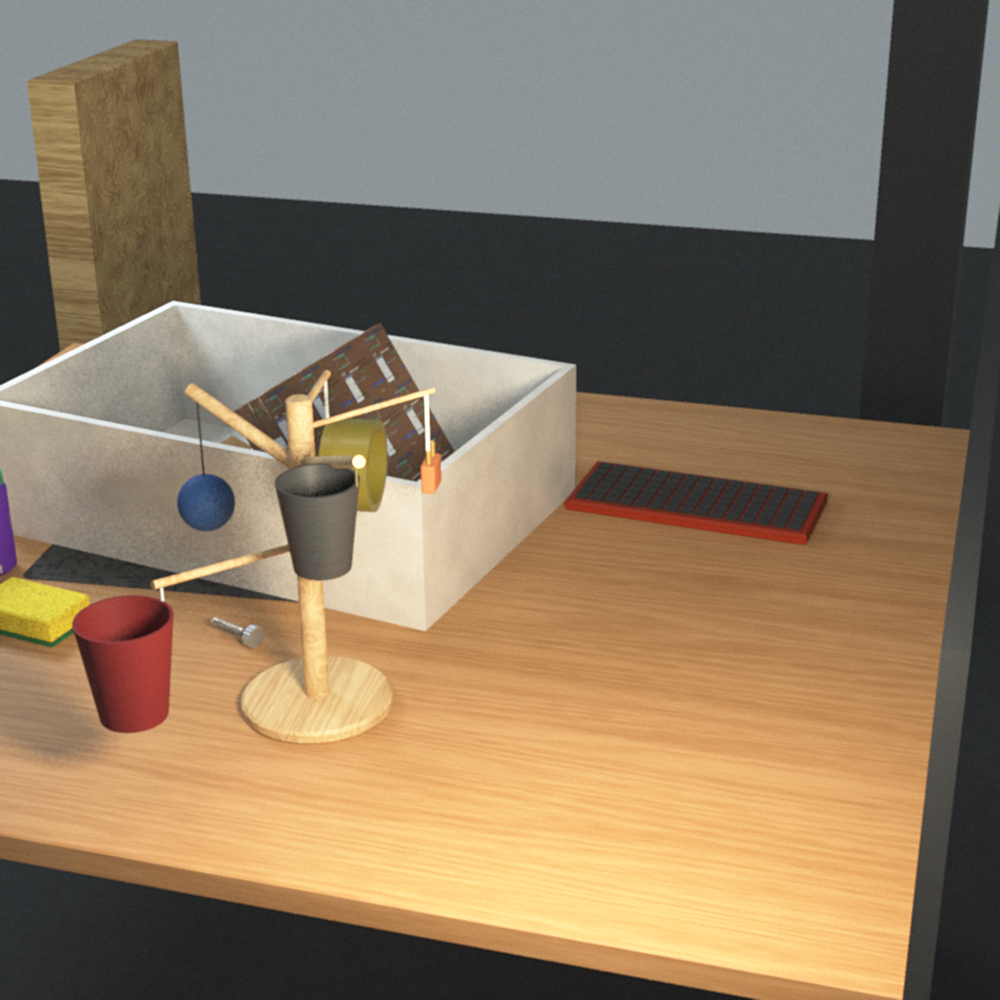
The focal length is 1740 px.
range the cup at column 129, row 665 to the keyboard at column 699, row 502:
0.85 metres
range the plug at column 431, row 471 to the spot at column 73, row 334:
2.24 metres
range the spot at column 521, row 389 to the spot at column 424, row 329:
3.28 metres
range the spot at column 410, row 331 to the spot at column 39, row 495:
3.39 metres
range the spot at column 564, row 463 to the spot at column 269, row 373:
0.45 metres
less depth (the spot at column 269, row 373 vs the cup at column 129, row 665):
the cup at column 129, row 665
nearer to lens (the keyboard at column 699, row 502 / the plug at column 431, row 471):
the plug
